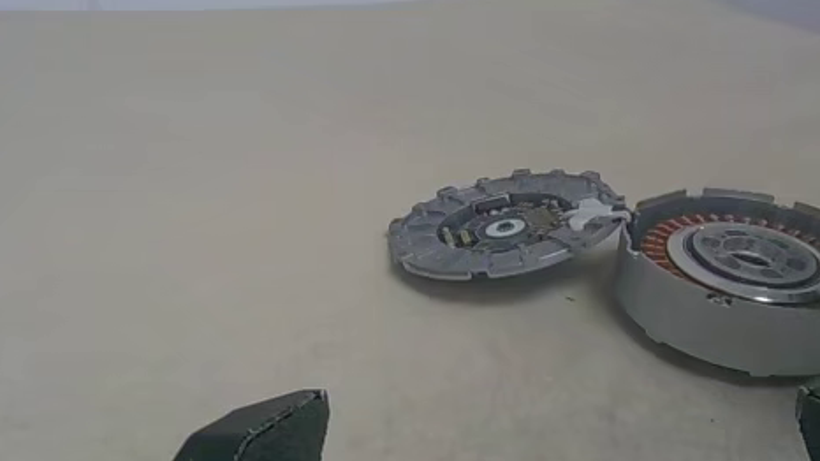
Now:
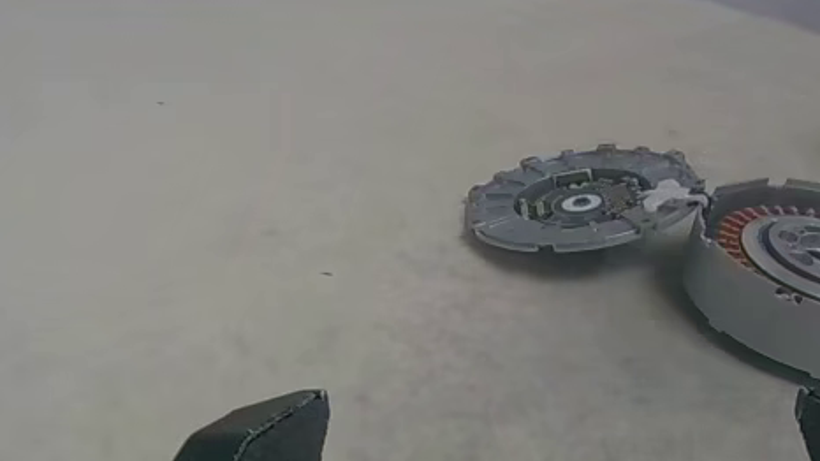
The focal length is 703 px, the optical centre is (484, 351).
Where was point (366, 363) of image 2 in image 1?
[607, 385]
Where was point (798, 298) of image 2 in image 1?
moved
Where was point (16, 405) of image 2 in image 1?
[309, 380]
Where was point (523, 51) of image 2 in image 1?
[740, 109]
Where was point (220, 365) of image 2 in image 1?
[477, 369]
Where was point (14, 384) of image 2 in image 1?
[307, 363]
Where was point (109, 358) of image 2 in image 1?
[382, 351]
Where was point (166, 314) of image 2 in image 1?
[427, 319]
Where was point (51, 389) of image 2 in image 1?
[336, 371]
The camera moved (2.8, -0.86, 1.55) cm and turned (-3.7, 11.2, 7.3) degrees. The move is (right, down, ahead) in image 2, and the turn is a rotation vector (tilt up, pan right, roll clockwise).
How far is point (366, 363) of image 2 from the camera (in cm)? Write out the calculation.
In image 1: (607, 385)
Lens distortion: small
With the camera's turn undone = (607, 385) rotated by (3.7, -11.2, -7.3) degrees = (469, 332)
Shift in x = 469 - 366 = 103 px
Pixels from centre = 469 - 484 = -15 px
Depth = (focal length · move right - pixels from centre · move ahead) / shift = (703 · 2.8 - (-15) · 1.55) / 103 = (1968.4 - (-23.25)) / 103 = 1991.65 / 103 = 19.3 cm
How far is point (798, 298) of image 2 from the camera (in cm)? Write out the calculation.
In image 1: it moved, so can't triangulate
Depth by eye ≈ 20.8 cm
